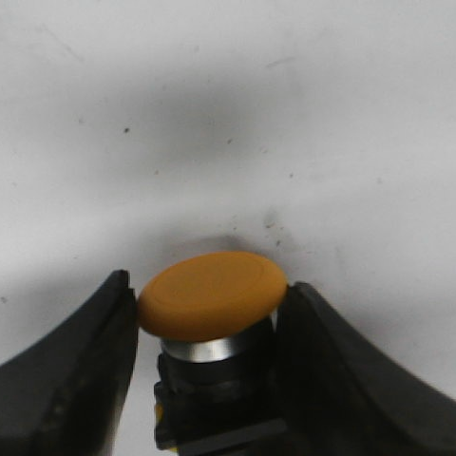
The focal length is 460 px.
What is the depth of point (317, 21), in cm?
14.7
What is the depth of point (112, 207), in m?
0.15
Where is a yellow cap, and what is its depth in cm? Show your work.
Position in the image: (210, 296)
Edge pixels: (139, 310), (286, 281)
Size in pixels = √((286 - 139)² + (310 - 281)²) = 150 px
Real size ≈ 3.8 cm
Distance = focal length × real size / size in pixels = 460 × 3.8 / 150 = 11.7 cm
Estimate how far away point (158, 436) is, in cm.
10.7
